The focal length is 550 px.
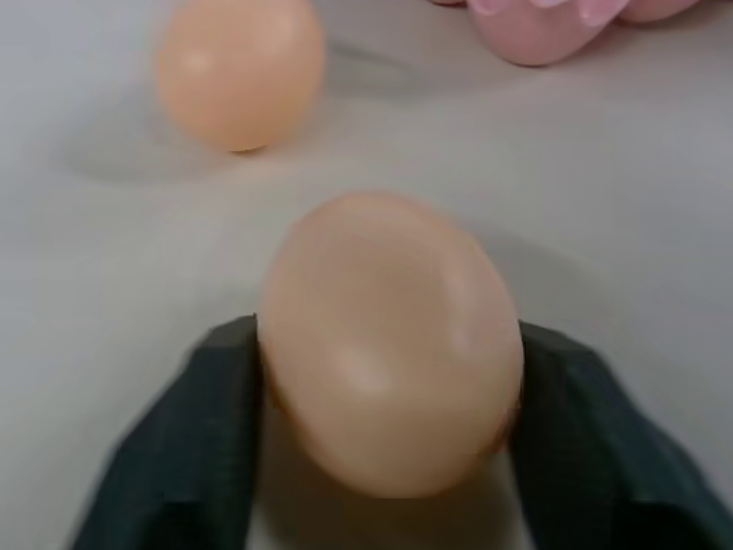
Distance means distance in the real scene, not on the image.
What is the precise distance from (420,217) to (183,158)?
82 mm

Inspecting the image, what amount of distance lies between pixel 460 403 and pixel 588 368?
0.060ft

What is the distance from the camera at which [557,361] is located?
0.078 metres

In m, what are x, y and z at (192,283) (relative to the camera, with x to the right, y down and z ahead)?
(-0.037, 0.002, 0.116)

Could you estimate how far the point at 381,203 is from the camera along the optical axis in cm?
9.3

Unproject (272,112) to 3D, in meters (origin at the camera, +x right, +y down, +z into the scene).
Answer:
(-0.023, -0.039, 0.133)

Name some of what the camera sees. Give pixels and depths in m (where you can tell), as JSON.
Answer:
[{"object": "table", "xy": [21, 284]}, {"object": "egg", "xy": [389, 340], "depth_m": 0.078}]

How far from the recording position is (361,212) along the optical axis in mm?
91

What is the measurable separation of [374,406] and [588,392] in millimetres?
28

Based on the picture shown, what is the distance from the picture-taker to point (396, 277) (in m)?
0.083

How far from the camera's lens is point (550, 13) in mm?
155

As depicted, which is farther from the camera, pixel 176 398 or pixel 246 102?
pixel 246 102

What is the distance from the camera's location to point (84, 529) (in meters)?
0.059

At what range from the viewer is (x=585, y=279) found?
0.366 ft

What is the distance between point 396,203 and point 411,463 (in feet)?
0.139

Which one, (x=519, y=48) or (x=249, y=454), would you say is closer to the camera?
(x=249, y=454)

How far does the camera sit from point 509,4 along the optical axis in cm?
16.0

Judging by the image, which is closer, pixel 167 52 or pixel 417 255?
pixel 417 255
